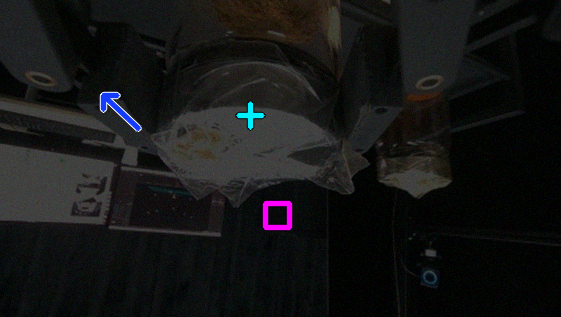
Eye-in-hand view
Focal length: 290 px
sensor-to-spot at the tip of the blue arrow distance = 6.9 cm.
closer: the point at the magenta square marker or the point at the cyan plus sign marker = The point at the cyan plus sign marker.
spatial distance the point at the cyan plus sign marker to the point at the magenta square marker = 184.8 cm.
